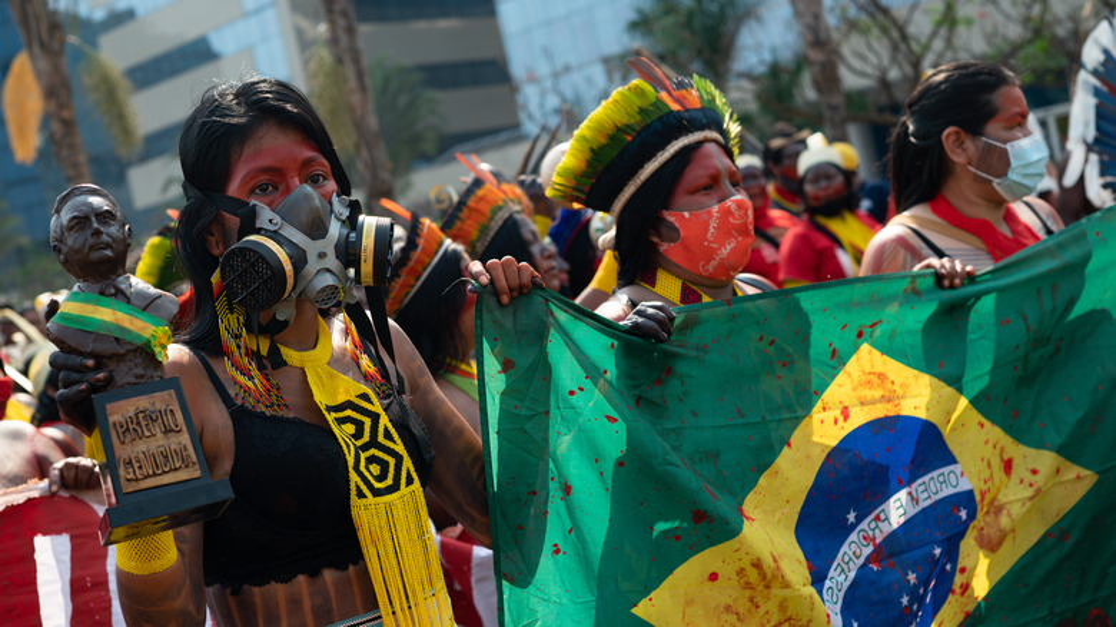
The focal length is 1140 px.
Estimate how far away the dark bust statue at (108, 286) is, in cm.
194.2
